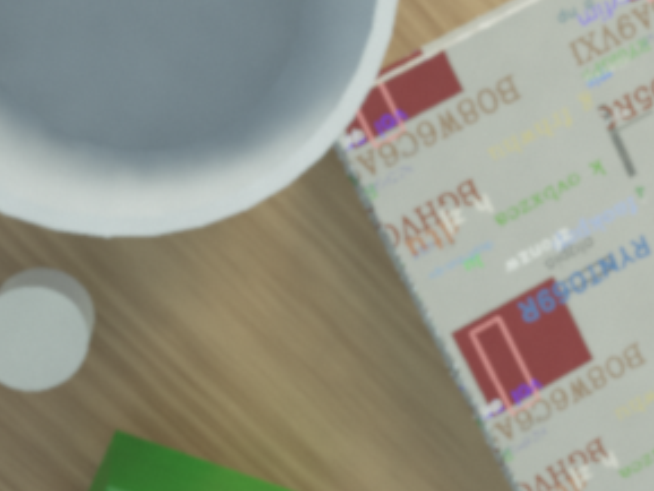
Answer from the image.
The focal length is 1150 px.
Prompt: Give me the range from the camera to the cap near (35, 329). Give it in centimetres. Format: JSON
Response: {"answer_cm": 27.2}

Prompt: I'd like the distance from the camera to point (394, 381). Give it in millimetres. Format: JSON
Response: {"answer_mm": 309}

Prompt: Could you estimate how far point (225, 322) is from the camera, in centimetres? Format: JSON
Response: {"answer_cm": 30.0}

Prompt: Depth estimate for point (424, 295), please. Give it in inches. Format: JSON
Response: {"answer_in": 11.0}

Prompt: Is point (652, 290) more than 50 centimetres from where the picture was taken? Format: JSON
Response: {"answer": false}

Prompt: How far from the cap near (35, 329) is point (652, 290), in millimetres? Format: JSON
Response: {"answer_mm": 150}

